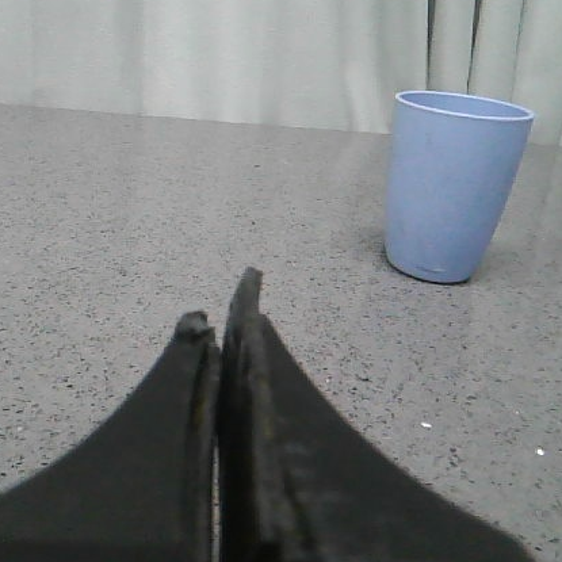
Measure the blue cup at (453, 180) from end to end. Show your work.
Actual span ≈ 12.2 cm
Opposite edges: (439, 283), (466, 96)
Span in the image = √((466 - 439)² + (283 - 96)²) = 189 px
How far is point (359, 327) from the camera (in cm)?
34.6
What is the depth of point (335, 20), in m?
0.76
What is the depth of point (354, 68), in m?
0.78
